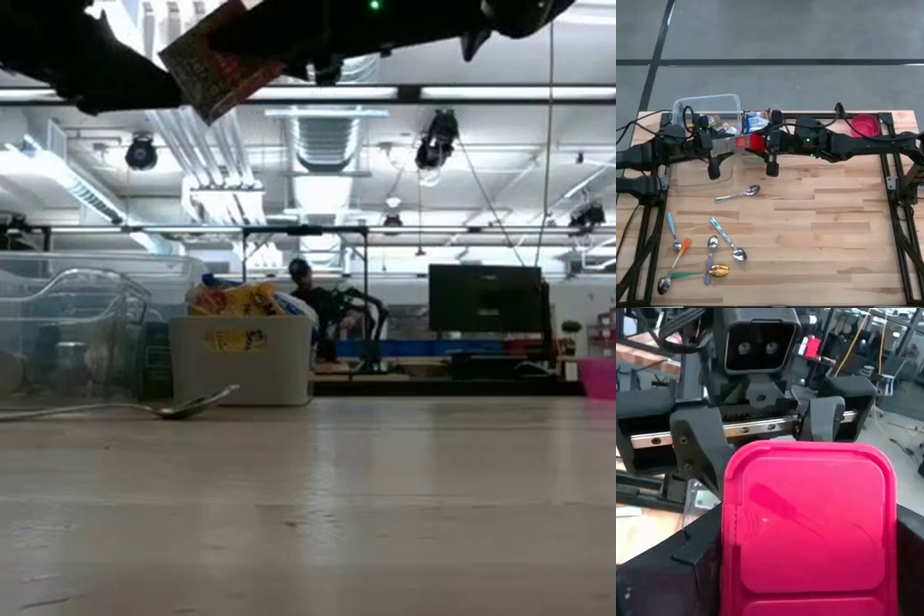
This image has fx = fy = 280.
> In this image, is the red lid at (x=809, y=523) less than 0.075 m from the tips of the fingers?
Yes.
